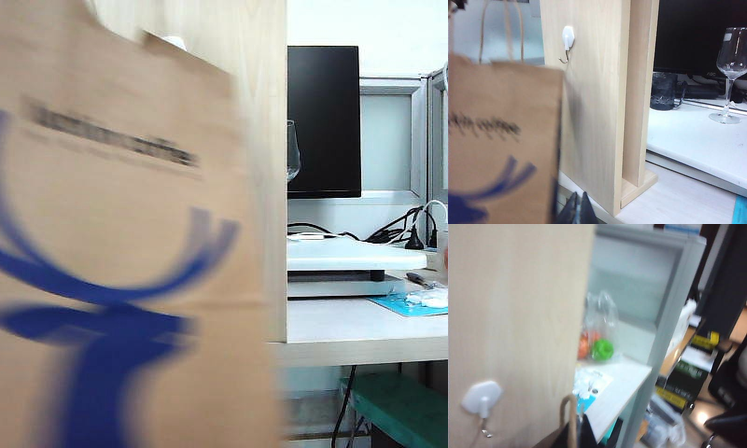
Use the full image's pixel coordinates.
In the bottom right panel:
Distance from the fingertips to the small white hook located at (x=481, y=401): 0.129 meters.
